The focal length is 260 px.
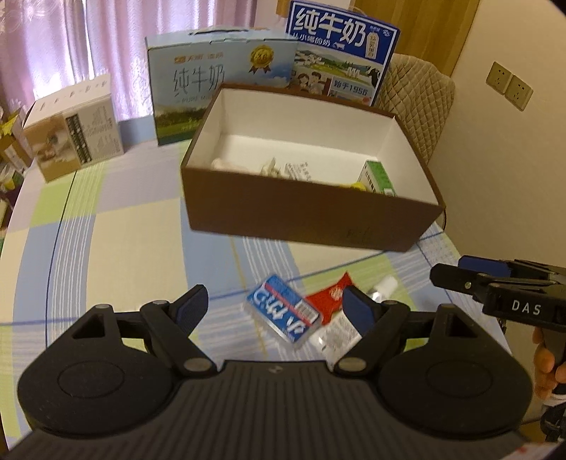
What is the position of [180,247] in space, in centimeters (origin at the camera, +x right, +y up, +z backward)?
(-13.2, -2.9, -34.7)

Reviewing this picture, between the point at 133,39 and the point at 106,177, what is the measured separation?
104.8 cm

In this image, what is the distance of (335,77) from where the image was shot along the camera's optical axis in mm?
497

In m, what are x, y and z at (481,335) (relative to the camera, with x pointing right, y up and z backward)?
(0.068, -0.036, -0.061)

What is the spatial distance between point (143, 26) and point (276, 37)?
40.58 inches

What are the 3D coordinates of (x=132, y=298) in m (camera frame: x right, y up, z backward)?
(-0.182, -0.093, -0.291)

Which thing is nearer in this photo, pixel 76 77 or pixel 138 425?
pixel 138 425

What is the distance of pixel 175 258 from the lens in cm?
33.5

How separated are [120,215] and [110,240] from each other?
4.8 centimetres

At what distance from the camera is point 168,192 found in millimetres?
401

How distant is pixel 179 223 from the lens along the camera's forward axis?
369 millimetres

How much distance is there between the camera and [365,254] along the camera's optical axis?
0.384 metres

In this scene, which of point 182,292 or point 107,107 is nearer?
point 182,292

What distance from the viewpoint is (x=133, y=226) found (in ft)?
1.156

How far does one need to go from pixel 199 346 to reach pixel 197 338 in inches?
0.40

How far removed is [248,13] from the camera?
39.06 inches

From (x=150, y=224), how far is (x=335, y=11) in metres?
0.518

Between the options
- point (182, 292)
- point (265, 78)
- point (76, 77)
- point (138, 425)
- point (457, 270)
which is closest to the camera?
point (138, 425)

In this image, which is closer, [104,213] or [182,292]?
[182,292]

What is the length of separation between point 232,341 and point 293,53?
49.5 centimetres

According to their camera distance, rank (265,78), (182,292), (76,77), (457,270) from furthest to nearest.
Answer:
(76,77), (265,78), (182,292), (457,270)

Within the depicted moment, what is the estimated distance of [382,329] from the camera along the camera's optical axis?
7.7 cm

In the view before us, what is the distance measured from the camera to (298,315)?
0.926 feet
